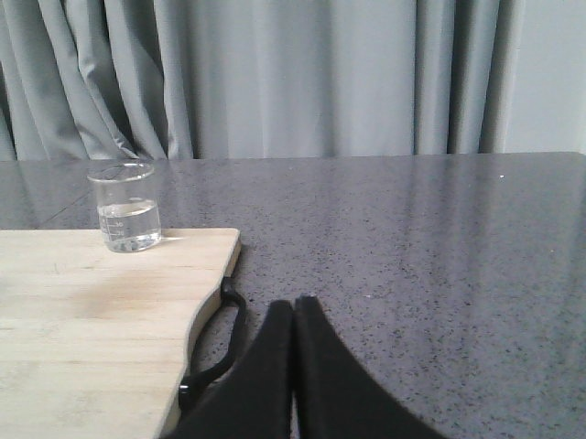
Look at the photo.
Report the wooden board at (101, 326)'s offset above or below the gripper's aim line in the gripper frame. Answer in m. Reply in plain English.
The up/down offset of the wooden board at (101, 326) from the tool axis, in the gripper's own frame, is 0.085 m down.
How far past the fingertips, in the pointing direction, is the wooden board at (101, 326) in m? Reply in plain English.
The forward distance from the fingertips along the gripper's pointing direction to the wooden board is 0.125 m.
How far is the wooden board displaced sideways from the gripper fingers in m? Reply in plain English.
To be in line with the wooden board, the fingertips should slide 0.112 m left.
